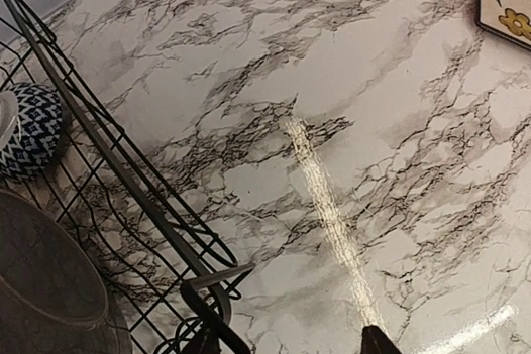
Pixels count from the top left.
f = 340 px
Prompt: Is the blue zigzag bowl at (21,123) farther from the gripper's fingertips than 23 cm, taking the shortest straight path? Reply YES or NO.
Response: YES

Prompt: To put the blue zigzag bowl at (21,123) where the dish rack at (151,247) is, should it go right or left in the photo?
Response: Right

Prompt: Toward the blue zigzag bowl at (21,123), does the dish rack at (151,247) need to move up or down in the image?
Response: Up

